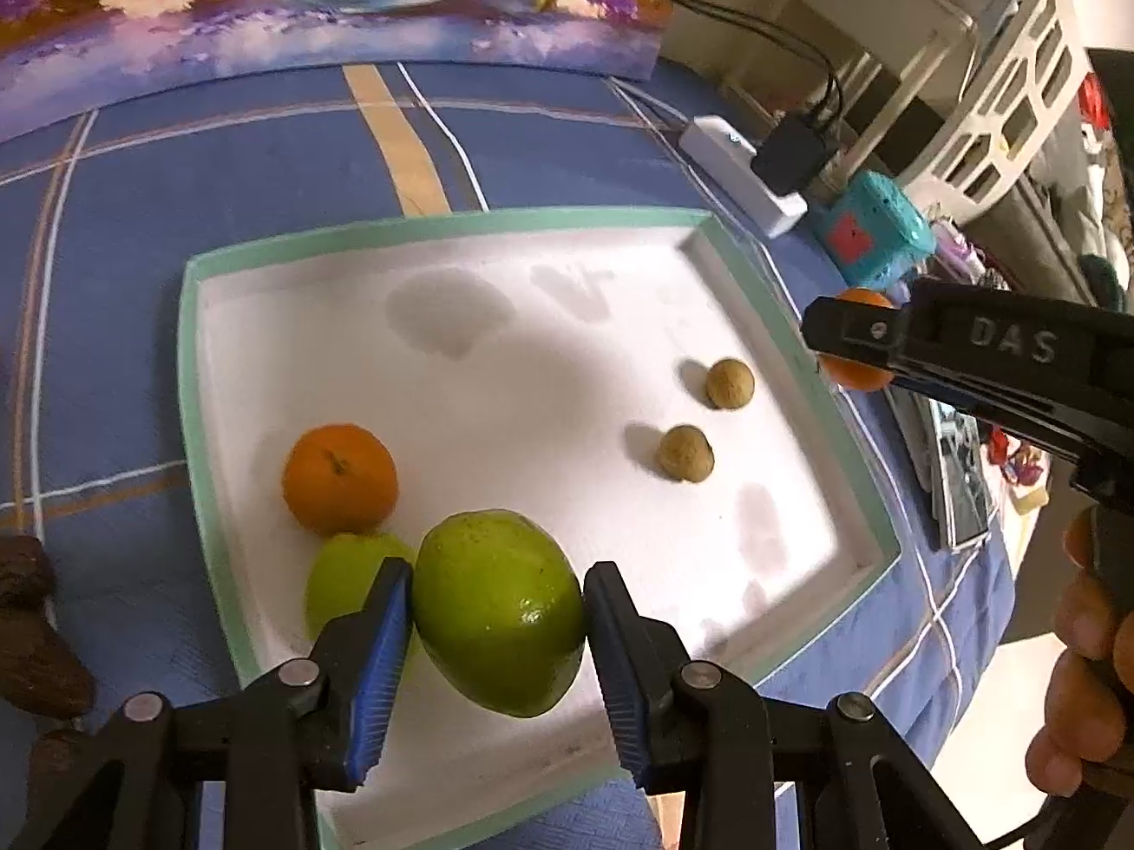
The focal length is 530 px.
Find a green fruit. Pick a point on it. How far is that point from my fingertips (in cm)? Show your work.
Where the fingertips would meet: at (490, 569), depth ≈ 13.1 cm
Green fruit: at (495, 590), depth ≈ 10.3 cm
Ahead = object depth - fingertip depth = 10.3 - 13.1 = -2.8 cm
Right of the fingertips ≈ 0.1 cm
Down from the fingertips ≈ -0.3 cm
Distance = √(ahead² + right² + down²) = √((-2.8)² + 0.1² + (-0.3)²) = 2.8 cm
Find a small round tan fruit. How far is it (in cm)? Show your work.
Location: (684, 453)
Opposite edges: (682, 479), (691, 425)
Span in pixels = √((691 - 682)² + (479 - 425)²) = 55 px
True span ≈ 2.3 cm
Distance from the camera = focal length × true span / span in pixels = 530 × 2.3 / 55 = 22.2 cm
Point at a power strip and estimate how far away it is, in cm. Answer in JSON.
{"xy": [717, 147], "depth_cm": 35.7}
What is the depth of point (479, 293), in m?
0.248
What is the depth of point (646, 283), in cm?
28.4
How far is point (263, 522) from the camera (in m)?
0.177
